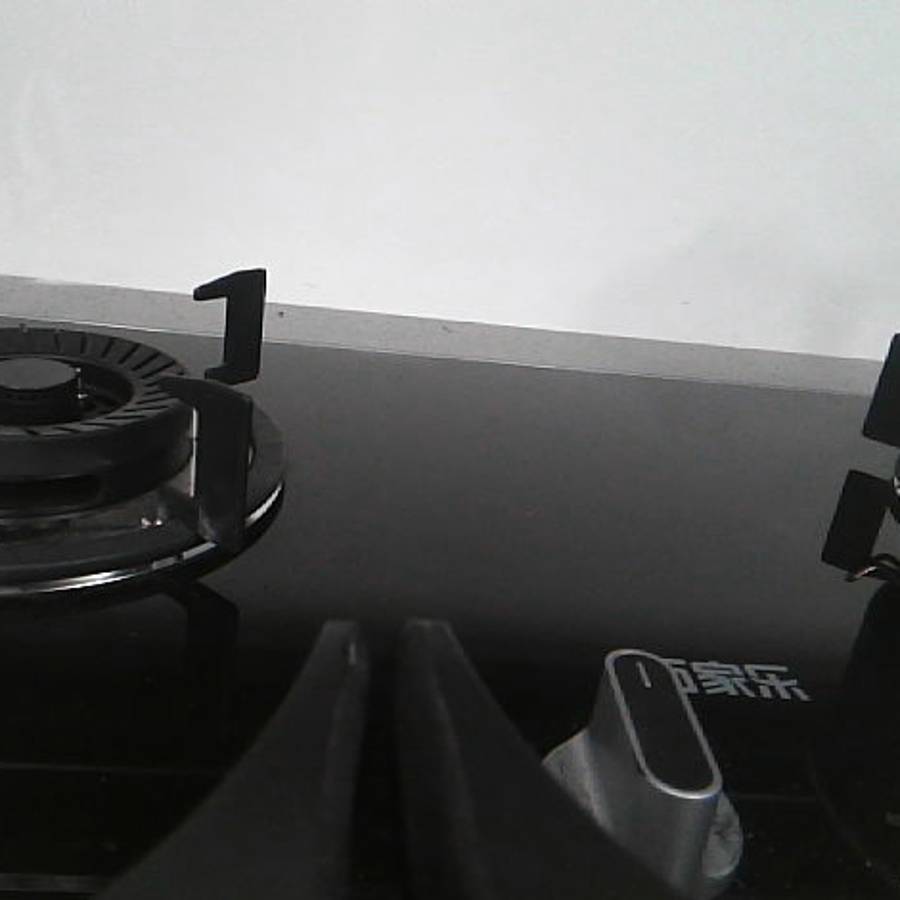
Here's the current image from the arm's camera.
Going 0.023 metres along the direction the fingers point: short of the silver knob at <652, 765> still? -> yes
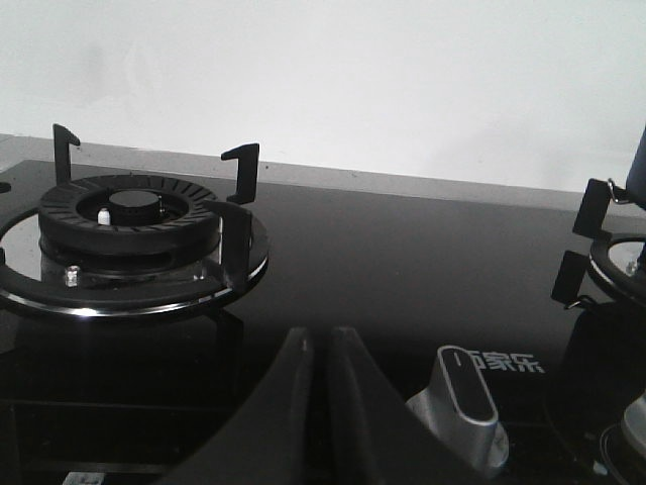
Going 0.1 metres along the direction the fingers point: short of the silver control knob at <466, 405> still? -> no
